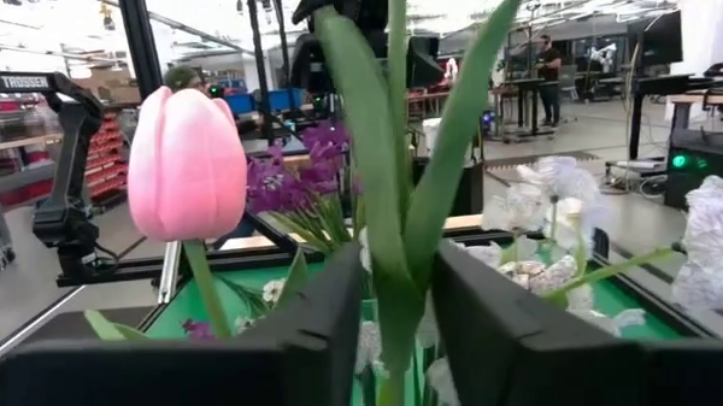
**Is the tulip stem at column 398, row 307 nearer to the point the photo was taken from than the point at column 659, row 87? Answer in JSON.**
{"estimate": true}

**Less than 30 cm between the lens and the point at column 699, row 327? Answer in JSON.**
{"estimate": false}

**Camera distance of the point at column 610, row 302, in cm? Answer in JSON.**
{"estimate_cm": 56}

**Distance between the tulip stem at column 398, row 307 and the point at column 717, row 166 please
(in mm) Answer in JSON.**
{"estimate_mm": 3597}

